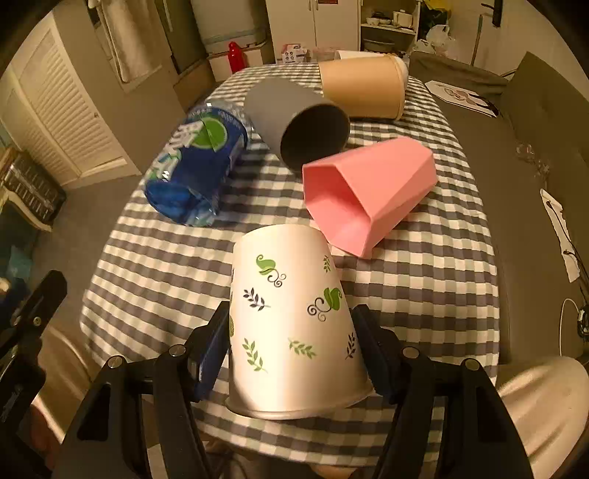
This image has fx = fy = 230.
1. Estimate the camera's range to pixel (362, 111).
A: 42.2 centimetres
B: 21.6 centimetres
B
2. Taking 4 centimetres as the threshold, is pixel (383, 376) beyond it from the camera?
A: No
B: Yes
B
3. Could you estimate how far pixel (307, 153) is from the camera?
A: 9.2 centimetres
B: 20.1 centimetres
B
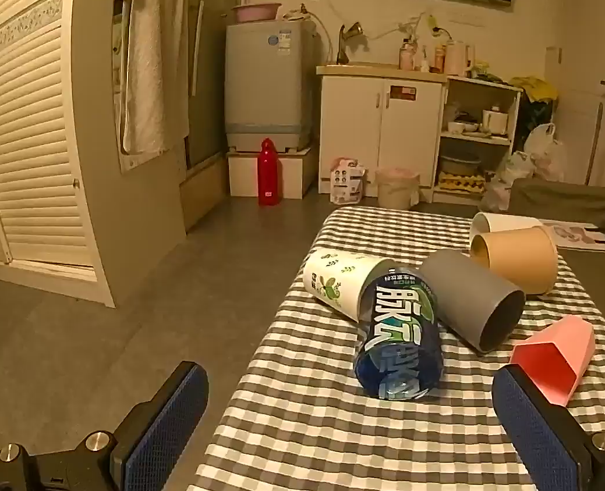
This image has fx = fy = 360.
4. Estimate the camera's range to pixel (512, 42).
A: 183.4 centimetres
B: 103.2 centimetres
A
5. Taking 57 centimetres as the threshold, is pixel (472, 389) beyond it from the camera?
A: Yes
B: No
B
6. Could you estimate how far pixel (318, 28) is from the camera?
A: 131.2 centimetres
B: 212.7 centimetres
B
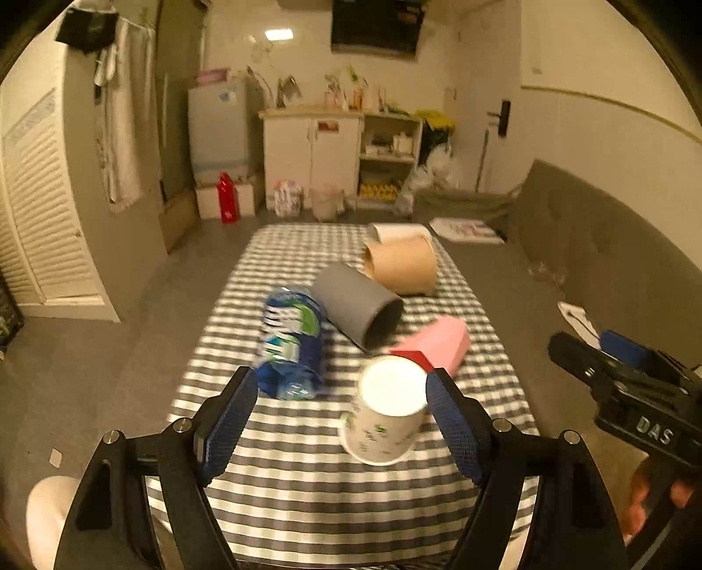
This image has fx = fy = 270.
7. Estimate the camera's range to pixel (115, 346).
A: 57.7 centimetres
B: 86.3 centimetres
B
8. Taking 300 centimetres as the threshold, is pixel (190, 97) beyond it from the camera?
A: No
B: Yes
A
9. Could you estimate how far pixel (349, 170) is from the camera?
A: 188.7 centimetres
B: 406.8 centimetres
A
